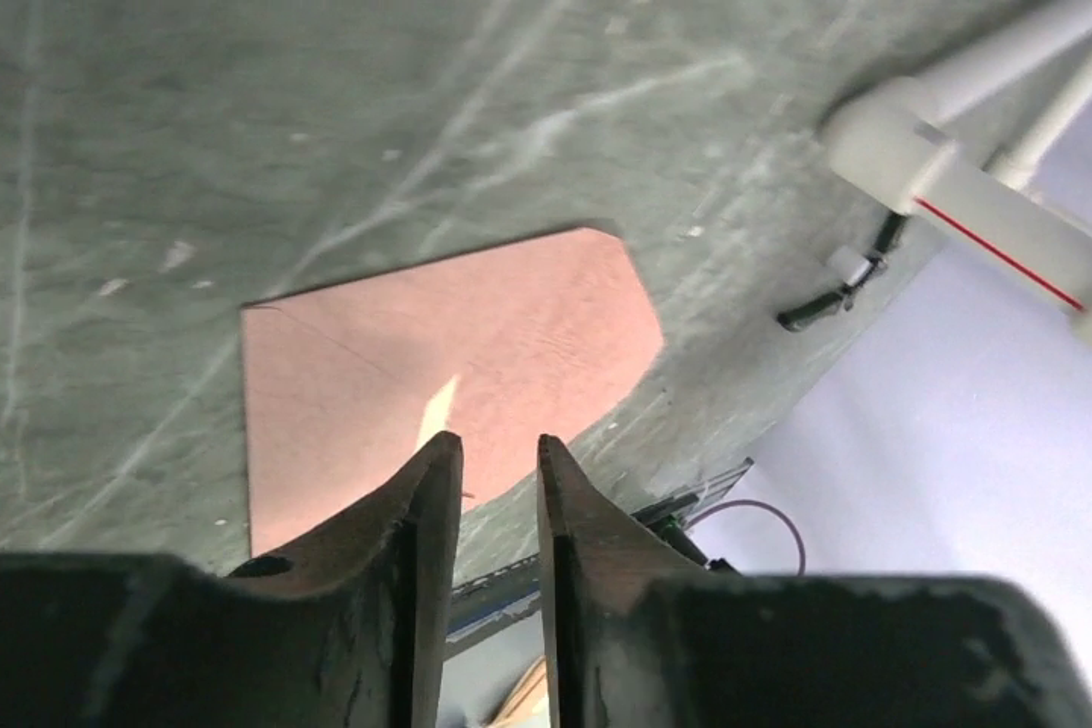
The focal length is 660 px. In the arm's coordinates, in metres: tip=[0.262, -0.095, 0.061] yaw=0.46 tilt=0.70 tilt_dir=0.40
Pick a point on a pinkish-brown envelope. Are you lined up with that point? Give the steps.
Pinkish-brown envelope: pixel (492, 345)
Spot straight below the gripper: (369, 304)
Gap right in the picture ≈ 0.040 m
Gap up in the picture ≈ -0.050 m
Picture right, in the arm's axes = (cos(yaw), sin(yaw)) = (cos(0.46), sin(0.46)) = (0.896, 0.444)
Picture up, in the arm's axes = (-sin(yaw), cos(yaw)) = (-0.444, 0.896)
Move = gap right · picture right + gap up · picture up = 0.040 · (0.896, 0.444) + (-0.050) · (-0.444, 0.896) = (0.058, -0.027) m
New position = tip + move = (0.262, -0.095) + (0.058, -0.027) = (0.320, -0.122) m
Distance to move = √(0.058² + (-0.027)²) = 0.064 m
Lined up (within 0.02 m)? 0.064 ≥ 0.02, so no
